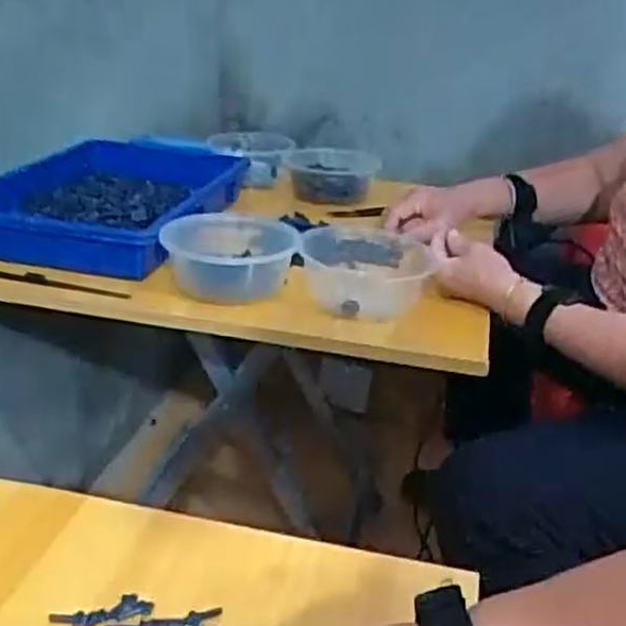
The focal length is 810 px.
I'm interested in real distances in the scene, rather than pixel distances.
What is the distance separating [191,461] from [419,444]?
1.300ft

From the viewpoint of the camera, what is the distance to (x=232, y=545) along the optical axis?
19.17 inches

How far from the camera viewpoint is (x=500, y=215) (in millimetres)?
986

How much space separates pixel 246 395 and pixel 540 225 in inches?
17.37

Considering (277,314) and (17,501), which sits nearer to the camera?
(17,501)

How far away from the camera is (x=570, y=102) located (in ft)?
5.26

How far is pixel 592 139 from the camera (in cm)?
171.8

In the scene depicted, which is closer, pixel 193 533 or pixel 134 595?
pixel 134 595

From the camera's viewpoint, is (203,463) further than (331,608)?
Yes

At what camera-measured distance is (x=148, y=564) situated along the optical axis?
46.4cm

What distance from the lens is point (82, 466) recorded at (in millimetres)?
1187

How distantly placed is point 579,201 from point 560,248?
6.4 cm

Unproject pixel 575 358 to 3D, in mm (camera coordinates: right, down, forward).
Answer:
(252, 44, 772)

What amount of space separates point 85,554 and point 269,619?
11.2 centimetres

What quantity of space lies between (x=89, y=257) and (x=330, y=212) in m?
0.34

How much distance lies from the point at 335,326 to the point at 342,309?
0.03 metres

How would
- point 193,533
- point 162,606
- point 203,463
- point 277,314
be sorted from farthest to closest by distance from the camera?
point 203,463 → point 277,314 → point 193,533 → point 162,606

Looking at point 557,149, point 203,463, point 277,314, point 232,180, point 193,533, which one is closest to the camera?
point 193,533

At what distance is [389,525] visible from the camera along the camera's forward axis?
1.19 metres

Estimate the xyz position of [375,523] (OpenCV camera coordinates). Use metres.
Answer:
(0.091, 0.305, 1.182)

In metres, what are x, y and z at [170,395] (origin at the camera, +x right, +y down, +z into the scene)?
(-0.241, 0.140, 1.380)

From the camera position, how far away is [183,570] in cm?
46.3

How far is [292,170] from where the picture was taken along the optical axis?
110.4cm
